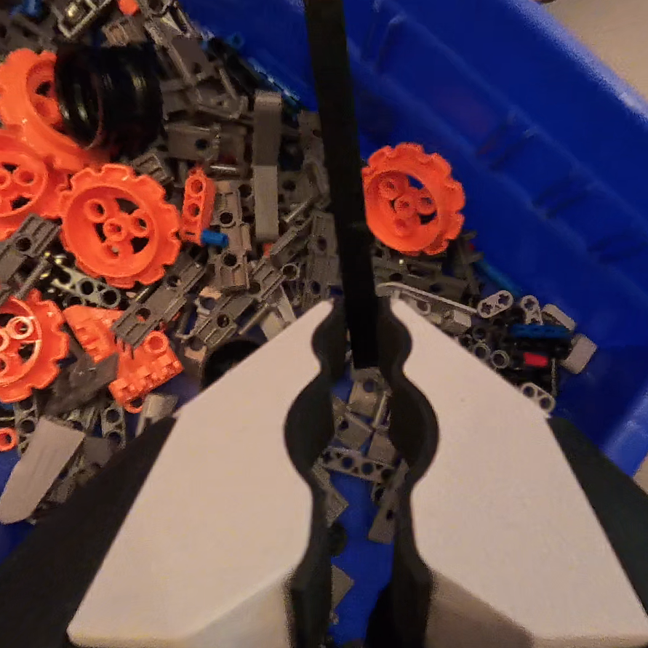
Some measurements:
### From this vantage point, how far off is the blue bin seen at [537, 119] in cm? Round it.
Close to 16 cm.

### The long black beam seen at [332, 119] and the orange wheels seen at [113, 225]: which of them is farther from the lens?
The farther one is the orange wheels.

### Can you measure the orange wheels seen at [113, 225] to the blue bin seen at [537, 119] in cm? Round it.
Around 14 cm.

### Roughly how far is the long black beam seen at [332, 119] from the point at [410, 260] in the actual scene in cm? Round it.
About 10 cm, straight-line.

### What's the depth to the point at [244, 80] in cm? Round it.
The camera is 22 cm from the point at [244, 80].

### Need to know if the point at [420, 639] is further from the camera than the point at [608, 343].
no

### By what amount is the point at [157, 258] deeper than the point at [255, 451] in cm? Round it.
That's about 12 cm.

